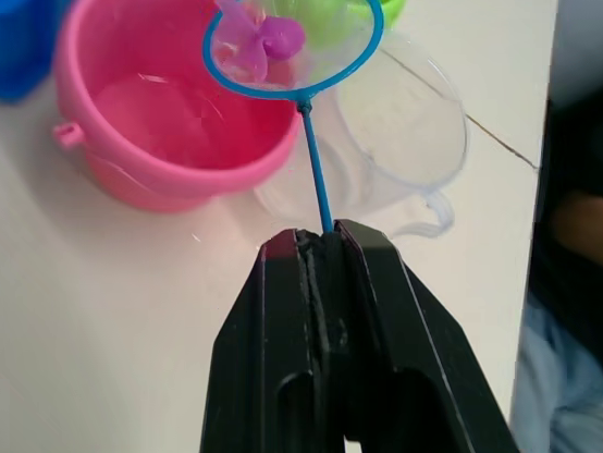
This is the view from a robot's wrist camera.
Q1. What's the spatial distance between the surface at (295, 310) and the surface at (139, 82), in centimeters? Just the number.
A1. 23.0

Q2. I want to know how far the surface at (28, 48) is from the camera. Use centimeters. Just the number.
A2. 21.4

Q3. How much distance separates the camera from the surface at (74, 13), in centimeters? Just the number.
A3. 17.1

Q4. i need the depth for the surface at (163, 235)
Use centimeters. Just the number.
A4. 24.5

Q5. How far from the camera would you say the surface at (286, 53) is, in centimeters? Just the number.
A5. 17.9

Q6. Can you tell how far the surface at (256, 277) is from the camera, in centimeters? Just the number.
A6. 7.1

